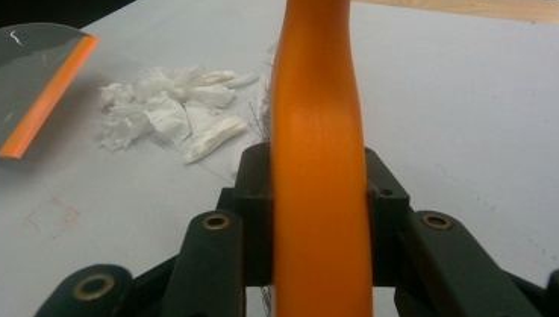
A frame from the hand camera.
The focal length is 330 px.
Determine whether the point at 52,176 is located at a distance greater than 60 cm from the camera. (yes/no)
no
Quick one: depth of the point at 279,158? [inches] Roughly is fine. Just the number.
3
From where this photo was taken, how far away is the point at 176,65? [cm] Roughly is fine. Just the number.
38
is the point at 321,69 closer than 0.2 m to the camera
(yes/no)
yes
